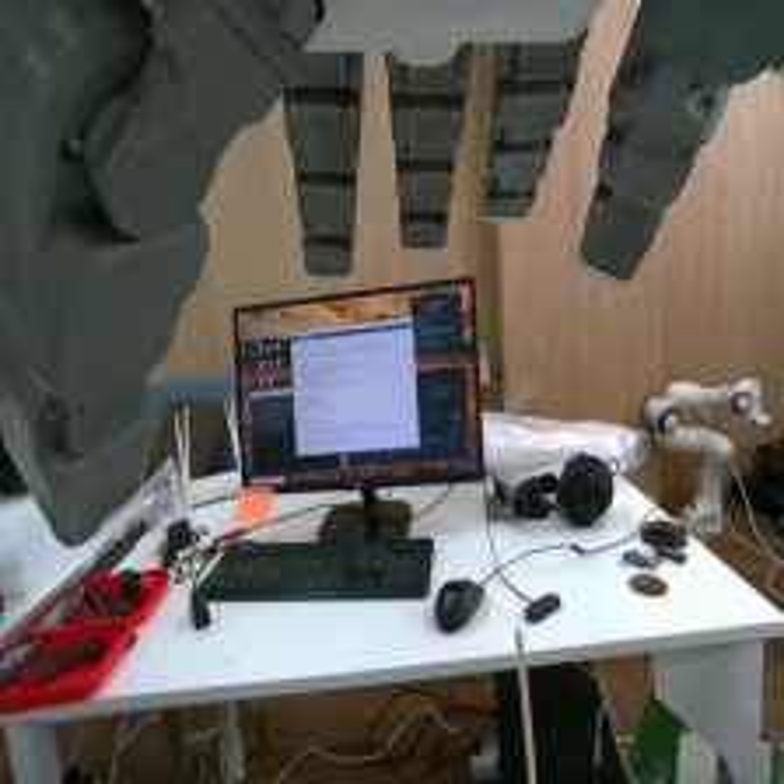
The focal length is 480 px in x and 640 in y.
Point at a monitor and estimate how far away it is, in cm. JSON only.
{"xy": [369, 393], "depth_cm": 102.1}
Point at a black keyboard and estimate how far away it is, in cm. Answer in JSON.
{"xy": [386, 568], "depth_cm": 87.9}
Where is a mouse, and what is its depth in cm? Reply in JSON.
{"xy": [460, 603], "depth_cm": 73.9}
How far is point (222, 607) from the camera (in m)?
0.85
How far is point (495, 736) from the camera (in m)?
1.54
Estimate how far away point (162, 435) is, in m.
2.24
